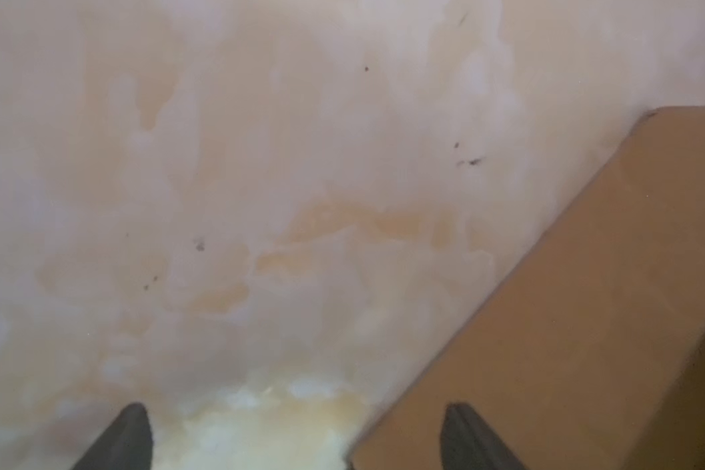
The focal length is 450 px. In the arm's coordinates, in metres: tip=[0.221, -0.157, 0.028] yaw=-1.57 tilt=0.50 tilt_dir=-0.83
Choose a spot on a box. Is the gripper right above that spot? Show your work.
Box: pixel (673, 309)
Going straight down, the gripper lands at: (267, 372)
Gap right in the picture ≈ 0.090 m
Gap up in the picture ≈ 0.017 m
Picture right, in the arm's axes = (cos(yaw), sin(yaw)) = (cos(-1.57), sin(-1.57)) = (0.001, -1.000)
Picture up, in the arm's axes = (-sin(yaw), cos(yaw)) = (1.000, 0.001)
Move = gap right × picture right + gap up × picture up = 0.090 × (0.001, -1.000) + 0.017 × (1.000, 0.001) = (0.017, -0.090) m
New position = tip + move = (0.221, -0.157) + (0.017, -0.090) = (0.238, -0.247) m
Length of the move = √(0.017² + (-0.090)²) = 0.092 m
Lined up (within 0.02 m)? 0.092 ≥ 0.02, so no
